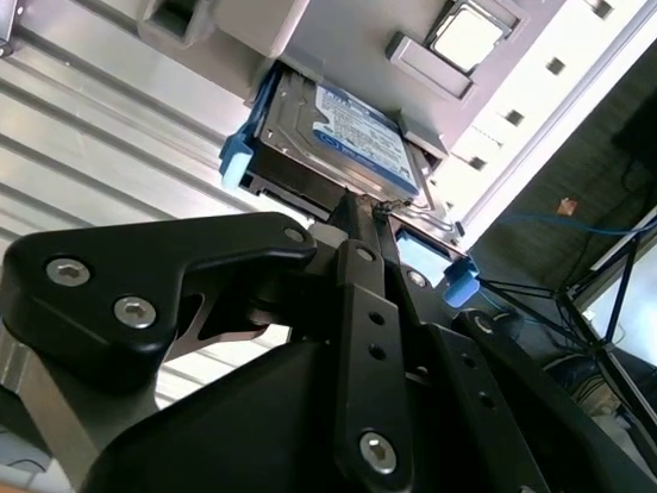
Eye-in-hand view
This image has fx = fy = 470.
> Give me the range from the camera to point (314,276). (in mm)
approximately 110 mm
> Give me the range from the camera to the disk at (344,131). (in mm)
approximately 232 mm
> Give me the range from the camera to point (412,99). (in mm)
approximately 310 mm
> Give me the range from the camera to point (383,186). (in mm)
approximately 203 mm
